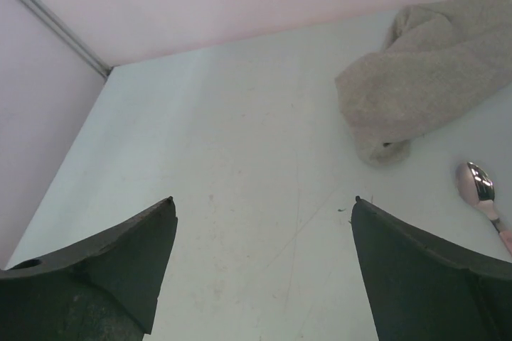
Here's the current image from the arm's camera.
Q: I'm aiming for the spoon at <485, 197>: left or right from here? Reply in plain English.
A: With the gripper as reference, the spoon at <485, 197> sits to the right.
